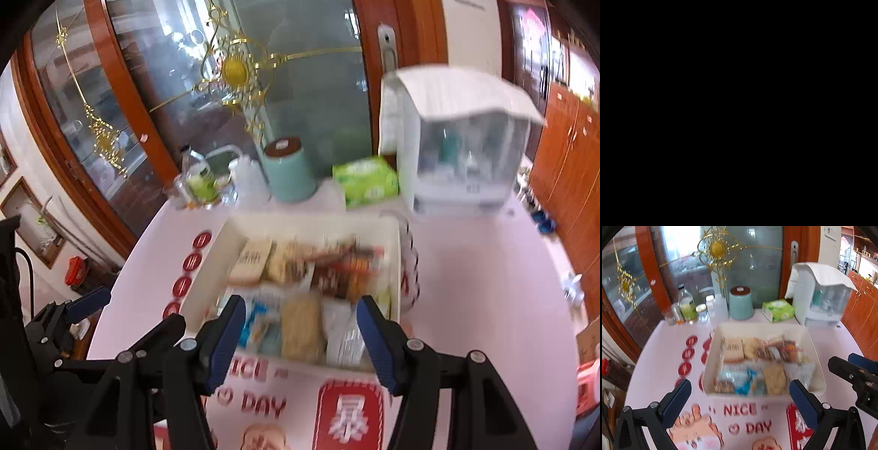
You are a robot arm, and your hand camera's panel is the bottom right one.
Q: From the pale yellow cake near [750, 348], how far is the printed pink tablecloth near [743, 410] (cm)? Just the number.
A: 20.1
Q: Of the blue-and-white packet near [745, 384] and the beige cracker packet near [733, 349], which is a longer way from the camera?
A: beige cracker packet
Q: Between the green tissue pack near [778, 310] and the white tray near [759, 329], which is at greater depth?
A: green tissue pack
Q: What is the direct line distance between the teal canister near [740, 304] and the beige cracker packet near [733, 349] (cm)? Just the number.
A: 21.2
Q: Give the depth of the teal canister near [740, 304] relative to the camera. Report lengths in cm. Just the number.
A: 48.9
Q: Is the camera closer to the pale yellow cake near [750, 348] than to the printed pink tablecloth near [743, 410]?
A: Nope.
Q: Are the camera and the spot at [776, 335] separated by more than 55 centimetres?
A: Nope.
Q: I'm wondering how far the spot at [673, 338] is from the white tray near [759, 329]. Report lengths in cm. Just the number.
A: 39.9
